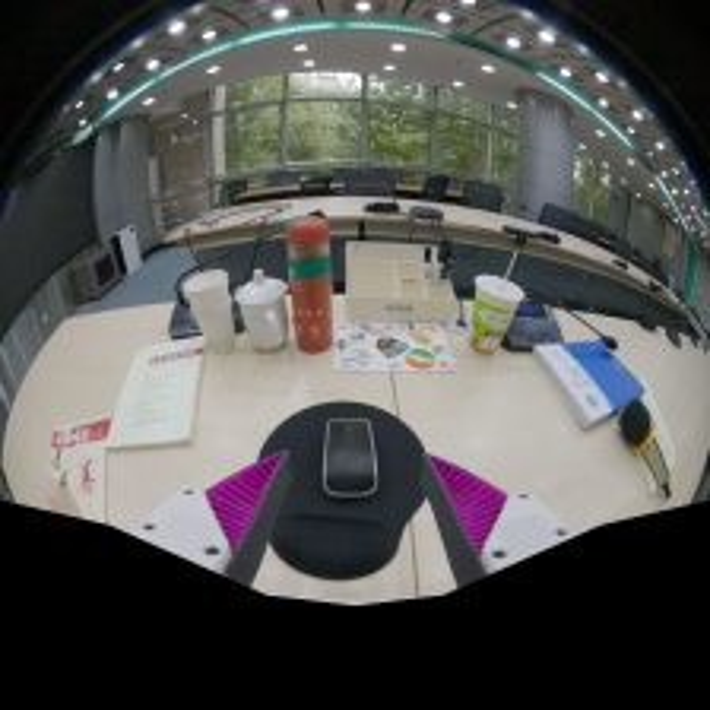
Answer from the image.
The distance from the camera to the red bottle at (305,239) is 363 millimeters.
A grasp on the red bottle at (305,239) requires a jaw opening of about 58 millimeters.
